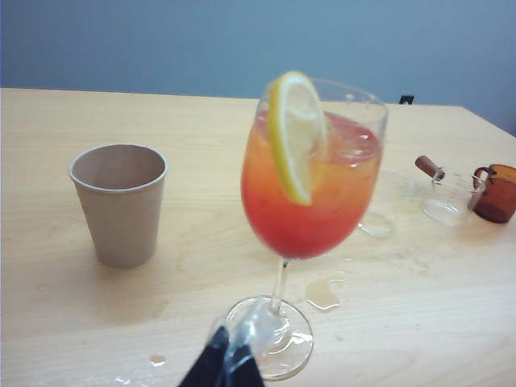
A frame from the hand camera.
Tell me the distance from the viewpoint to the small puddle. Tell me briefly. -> 34.4 centimeters, roughly.
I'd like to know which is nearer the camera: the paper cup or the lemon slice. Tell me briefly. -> the lemon slice
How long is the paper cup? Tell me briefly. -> Probably 10.9 centimeters.
